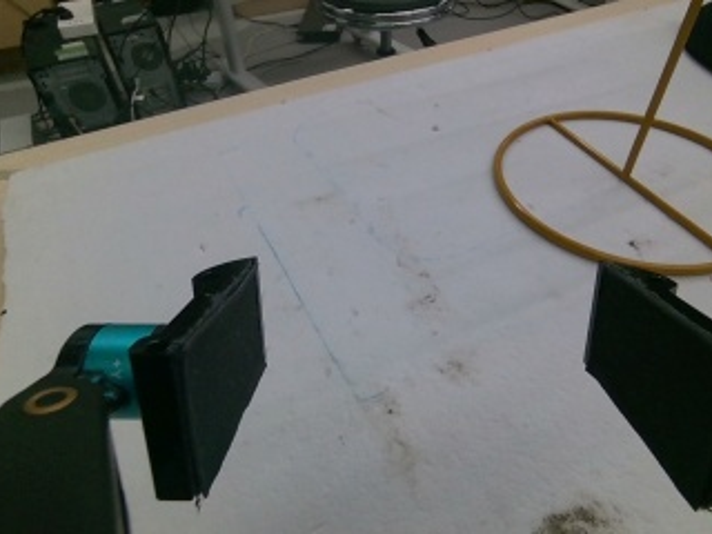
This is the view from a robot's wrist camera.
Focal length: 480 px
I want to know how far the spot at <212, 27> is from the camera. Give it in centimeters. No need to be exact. 207
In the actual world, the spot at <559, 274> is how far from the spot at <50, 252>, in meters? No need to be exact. 0.28
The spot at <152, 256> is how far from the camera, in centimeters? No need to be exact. 27
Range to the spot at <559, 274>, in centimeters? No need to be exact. 24
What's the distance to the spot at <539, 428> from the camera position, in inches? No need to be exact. 7
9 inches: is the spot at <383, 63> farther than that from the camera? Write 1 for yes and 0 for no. 1
